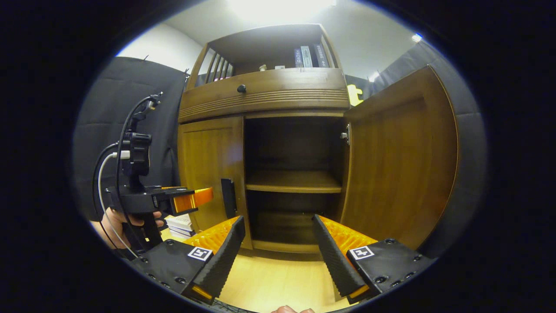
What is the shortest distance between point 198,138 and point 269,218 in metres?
0.539

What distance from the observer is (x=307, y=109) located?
336 mm

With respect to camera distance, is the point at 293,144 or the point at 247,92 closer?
the point at 247,92

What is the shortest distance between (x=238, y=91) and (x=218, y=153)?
21.1 centimetres

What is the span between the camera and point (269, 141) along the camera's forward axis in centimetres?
64.3

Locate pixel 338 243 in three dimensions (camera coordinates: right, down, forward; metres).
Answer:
(0.046, 0.073, 0.082)

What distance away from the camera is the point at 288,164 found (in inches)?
25.72

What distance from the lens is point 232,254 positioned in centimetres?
8.6

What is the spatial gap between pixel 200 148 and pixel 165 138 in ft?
2.342

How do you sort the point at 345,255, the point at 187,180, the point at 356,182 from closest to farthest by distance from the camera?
the point at 345,255
the point at 356,182
the point at 187,180

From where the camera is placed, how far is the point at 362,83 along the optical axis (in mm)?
861

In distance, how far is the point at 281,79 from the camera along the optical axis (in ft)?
1.065

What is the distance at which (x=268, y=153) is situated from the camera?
0.651m

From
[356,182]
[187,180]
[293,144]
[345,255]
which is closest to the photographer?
[345,255]

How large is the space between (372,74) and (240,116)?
1.278 m

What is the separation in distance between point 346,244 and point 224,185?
0.358m

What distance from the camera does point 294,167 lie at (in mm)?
653

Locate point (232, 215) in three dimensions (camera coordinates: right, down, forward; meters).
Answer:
(-0.141, 0.191, 0.371)

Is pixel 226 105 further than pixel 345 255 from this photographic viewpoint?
Yes

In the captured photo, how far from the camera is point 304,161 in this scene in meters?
0.646

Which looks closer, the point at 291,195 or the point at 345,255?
the point at 345,255

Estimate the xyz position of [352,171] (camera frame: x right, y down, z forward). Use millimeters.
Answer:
(176, 32, 301)

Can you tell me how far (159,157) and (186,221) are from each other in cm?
53.8
